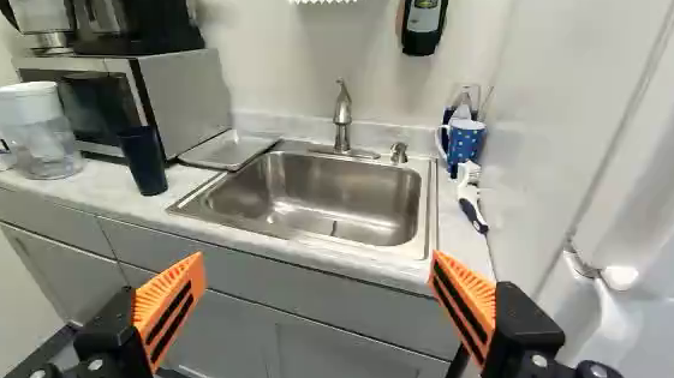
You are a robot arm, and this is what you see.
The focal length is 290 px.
Please tell me the depth of the steel sink at (424,210) as seen from the camera. [inches] -> 26.7 inches
The pitcher at (31,132): how long? [inches] -> 10.3 inches
farther from camera: the dark blue cup at (144,162) or the faucet at (341,117)? -> The faucet
